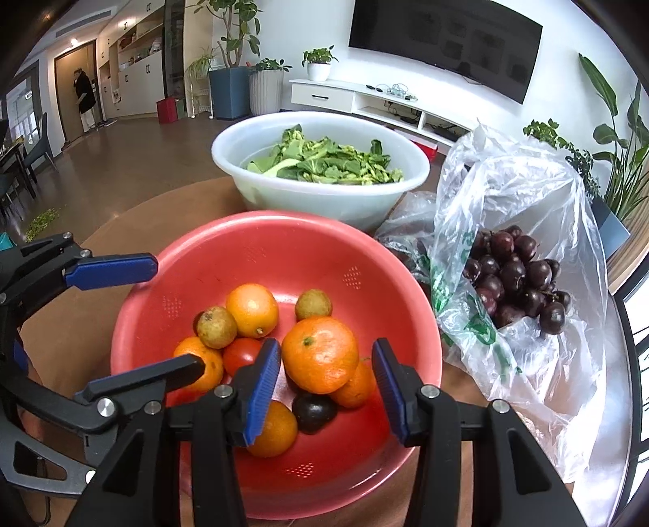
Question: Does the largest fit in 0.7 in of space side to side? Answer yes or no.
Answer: No

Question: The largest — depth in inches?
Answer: 4.0 in

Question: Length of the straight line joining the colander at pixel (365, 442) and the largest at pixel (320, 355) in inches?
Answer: 2.3 in

